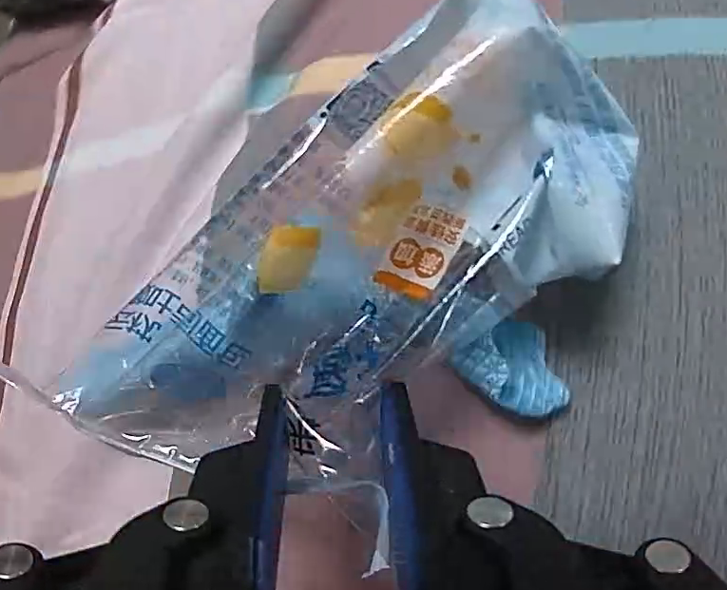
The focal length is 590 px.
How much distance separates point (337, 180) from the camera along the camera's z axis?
4.41 inches

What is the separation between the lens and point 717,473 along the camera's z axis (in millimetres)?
121

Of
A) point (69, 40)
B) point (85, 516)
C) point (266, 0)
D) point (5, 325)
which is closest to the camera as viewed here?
point (85, 516)

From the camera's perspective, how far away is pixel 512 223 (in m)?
0.118

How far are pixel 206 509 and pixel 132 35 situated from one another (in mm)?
283

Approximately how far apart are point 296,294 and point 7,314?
237mm

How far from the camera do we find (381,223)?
11.5cm

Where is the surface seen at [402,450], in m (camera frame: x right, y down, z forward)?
(0.007, 0.027, 0.097)

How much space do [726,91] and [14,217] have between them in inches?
13.51

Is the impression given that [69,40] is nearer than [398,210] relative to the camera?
No

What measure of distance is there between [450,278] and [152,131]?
185 millimetres

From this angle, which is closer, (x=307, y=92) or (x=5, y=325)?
(x=307, y=92)

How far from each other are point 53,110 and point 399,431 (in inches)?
12.02

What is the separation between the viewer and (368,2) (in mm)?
207

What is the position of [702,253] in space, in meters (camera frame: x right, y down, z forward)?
(0.090, -0.010, 0.136)

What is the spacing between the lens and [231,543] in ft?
0.248

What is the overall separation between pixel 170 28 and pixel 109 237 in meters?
0.114

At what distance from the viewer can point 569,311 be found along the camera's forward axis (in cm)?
15.0

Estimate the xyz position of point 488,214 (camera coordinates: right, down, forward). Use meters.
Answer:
(0.026, -0.016, 0.118)

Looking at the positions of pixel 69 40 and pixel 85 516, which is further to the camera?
pixel 69 40

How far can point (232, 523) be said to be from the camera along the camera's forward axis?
0.079m

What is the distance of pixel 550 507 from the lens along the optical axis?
0.139m

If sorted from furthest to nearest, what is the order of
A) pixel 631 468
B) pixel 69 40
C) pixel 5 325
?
pixel 69 40
pixel 5 325
pixel 631 468
